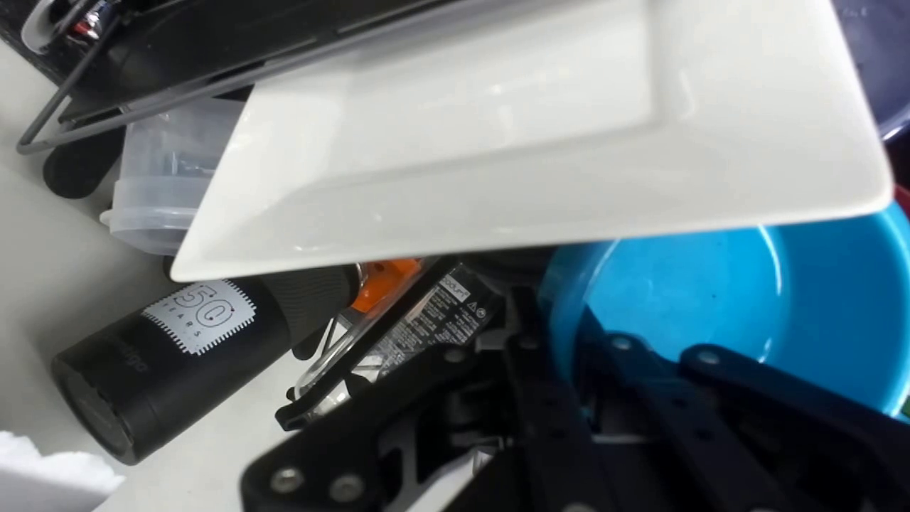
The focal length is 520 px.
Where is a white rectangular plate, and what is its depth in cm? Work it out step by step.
Location: (498, 163)
Edges: (226, 151), (860, 89)
Size in the image = √((860 − 226)² + (151 − 89)²) = 637 px
Actual size ≈ 18.4 cm
Depth = focal length × actual size / size in the image = 520 × 18.4 / 637 = 15.0 cm
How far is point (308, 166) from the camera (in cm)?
18.3
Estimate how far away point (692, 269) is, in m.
0.185
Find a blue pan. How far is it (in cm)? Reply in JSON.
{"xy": [683, 292], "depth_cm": 18.8}
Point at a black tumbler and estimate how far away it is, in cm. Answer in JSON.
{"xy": [206, 348], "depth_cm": 30.6}
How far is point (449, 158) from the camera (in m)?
0.156
